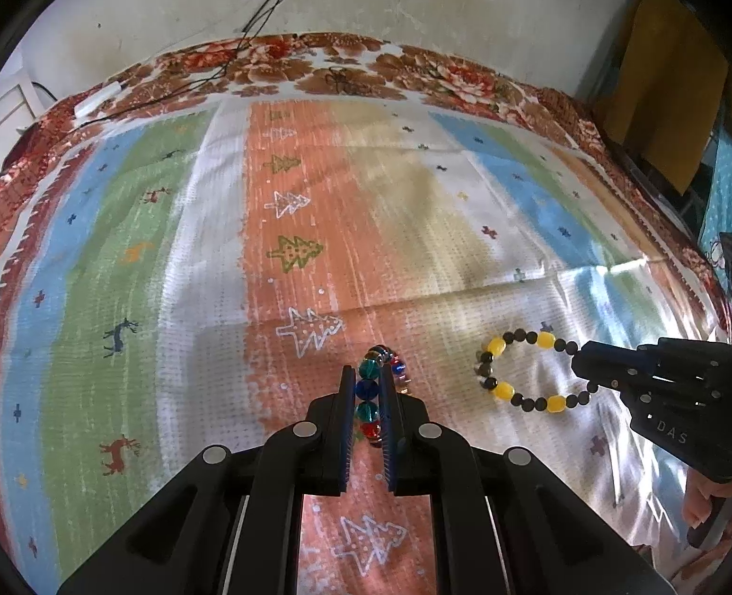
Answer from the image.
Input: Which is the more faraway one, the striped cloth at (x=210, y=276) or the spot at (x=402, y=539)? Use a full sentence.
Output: Comparing the spot at (x=402, y=539) and the striped cloth at (x=210, y=276), the more distant object is the striped cloth at (x=210, y=276).
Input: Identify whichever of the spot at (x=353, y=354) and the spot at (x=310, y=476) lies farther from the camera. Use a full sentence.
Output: Depth comparison of the spot at (x=353, y=354) and the spot at (x=310, y=476): the farther is the spot at (x=353, y=354).
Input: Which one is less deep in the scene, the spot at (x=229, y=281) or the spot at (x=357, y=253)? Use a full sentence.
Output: Depth-wise, of the spot at (x=229, y=281) and the spot at (x=357, y=253), the nearer is the spot at (x=229, y=281).
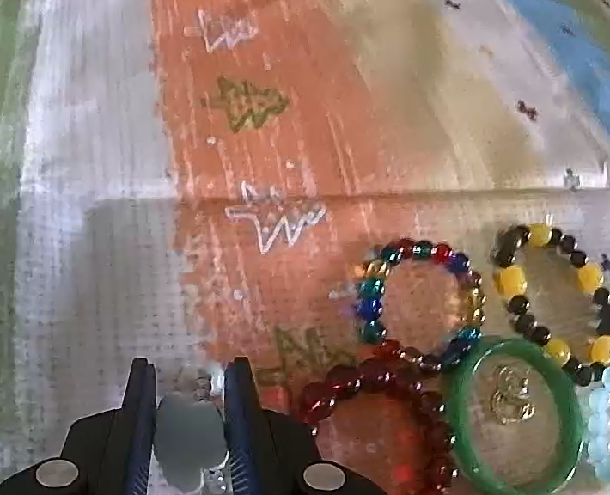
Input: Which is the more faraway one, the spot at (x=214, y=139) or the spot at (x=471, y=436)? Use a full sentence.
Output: Comparing the spot at (x=471, y=436) and the spot at (x=214, y=139), the more distant object is the spot at (x=214, y=139).
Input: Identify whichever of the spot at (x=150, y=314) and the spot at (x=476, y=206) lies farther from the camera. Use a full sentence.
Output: Depth comparison of the spot at (x=150, y=314) and the spot at (x=476, y=206): the farther is the spot at (x=476, y=206).
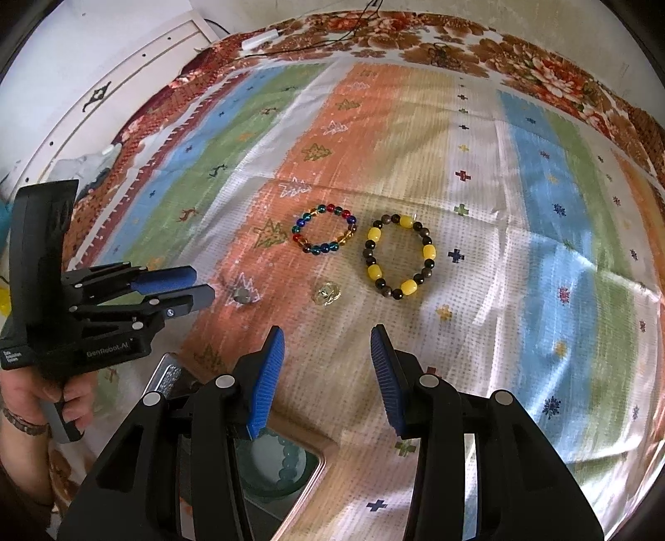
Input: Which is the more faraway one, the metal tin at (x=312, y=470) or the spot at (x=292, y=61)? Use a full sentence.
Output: Comparing the spot at (x=292, y=61) and the metal tin at (x=312, y=470), the more distant object is the spot at (x=292, y=61).
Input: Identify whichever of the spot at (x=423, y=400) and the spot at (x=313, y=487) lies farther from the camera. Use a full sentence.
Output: Depth comparison of the spot at (x=423, y=400) and the spot at (x=313, y=487): the farther is the spot at (x=313, y=487).
